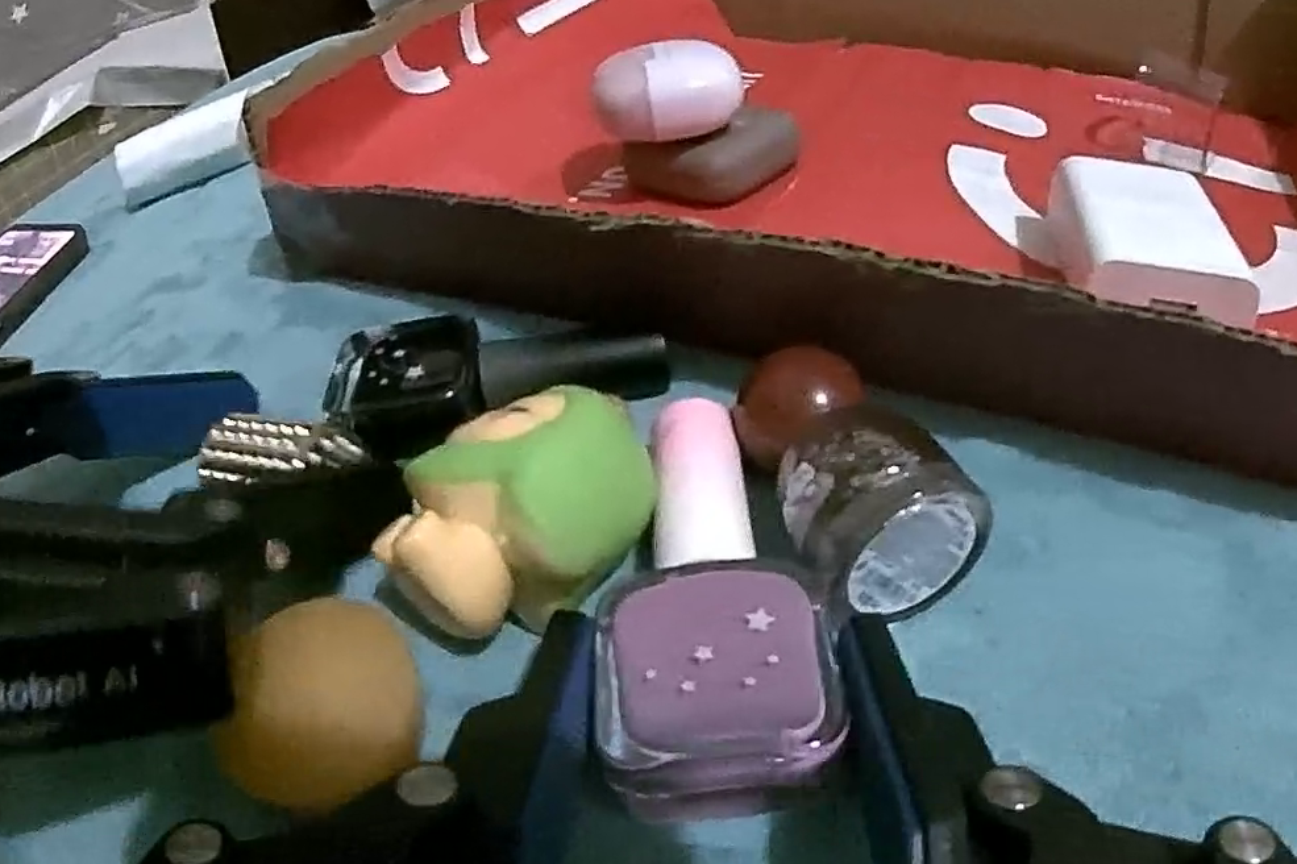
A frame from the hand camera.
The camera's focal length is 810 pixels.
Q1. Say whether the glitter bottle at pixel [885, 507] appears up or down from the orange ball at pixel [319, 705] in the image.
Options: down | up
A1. up

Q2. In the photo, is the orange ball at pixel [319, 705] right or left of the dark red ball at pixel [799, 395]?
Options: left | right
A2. left

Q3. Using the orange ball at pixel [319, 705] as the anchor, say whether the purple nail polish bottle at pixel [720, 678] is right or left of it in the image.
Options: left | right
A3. right

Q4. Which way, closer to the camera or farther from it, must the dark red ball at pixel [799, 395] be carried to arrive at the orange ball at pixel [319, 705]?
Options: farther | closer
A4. closer

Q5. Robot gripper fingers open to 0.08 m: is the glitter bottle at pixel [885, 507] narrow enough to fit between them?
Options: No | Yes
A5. Yes

